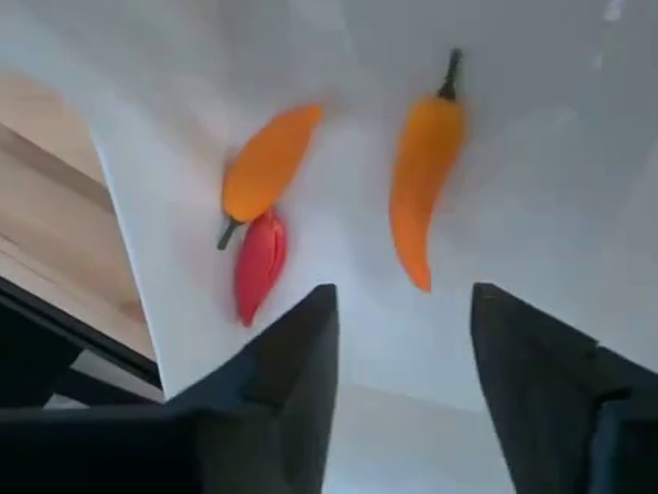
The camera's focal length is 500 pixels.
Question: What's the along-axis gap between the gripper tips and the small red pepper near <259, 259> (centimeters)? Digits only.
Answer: 6.4

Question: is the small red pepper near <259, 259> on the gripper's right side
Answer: No.

